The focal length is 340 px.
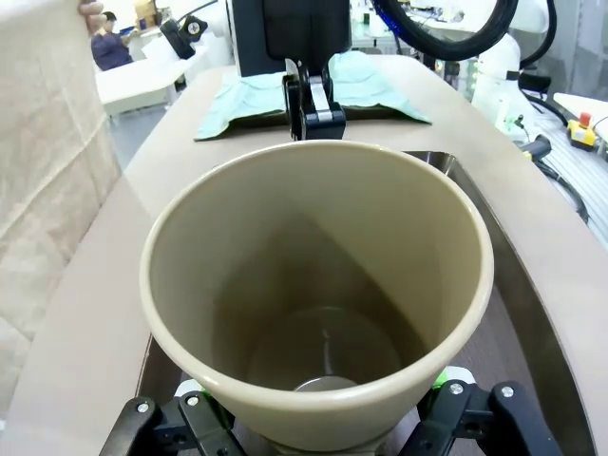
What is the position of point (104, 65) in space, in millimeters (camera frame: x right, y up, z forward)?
(-2097, 1776, 2898)

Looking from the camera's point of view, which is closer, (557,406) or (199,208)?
(199,208)

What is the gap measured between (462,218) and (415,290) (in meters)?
0.04

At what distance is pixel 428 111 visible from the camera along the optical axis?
54.4cm

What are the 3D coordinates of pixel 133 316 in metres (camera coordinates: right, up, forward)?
(-0.145, -0.071, 0.264)

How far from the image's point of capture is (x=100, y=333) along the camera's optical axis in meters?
0.25

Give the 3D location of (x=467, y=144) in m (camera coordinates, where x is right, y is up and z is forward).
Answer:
(0.238, 0.129, 0.450)

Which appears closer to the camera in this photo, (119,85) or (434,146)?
(434,146)

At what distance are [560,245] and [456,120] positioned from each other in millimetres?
302

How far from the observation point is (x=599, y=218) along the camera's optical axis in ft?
1.70

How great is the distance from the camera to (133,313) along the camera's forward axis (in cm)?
26.8

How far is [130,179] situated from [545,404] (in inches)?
20.70

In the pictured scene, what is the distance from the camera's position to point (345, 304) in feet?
0.54

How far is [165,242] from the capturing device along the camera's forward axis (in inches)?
3.69

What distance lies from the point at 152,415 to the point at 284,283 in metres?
0.08

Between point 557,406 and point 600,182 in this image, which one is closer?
point 557,406

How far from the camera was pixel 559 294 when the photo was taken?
0.810 feet

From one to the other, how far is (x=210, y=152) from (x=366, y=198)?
15.53 inches

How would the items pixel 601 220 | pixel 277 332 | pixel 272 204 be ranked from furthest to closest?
pixel 601 220 > pixel 277 332 > pixel 272 204

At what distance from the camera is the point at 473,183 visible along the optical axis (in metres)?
0.33

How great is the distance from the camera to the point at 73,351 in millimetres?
237

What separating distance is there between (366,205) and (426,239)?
2.6 cm

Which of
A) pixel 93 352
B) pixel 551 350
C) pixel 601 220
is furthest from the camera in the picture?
pixel 601 220
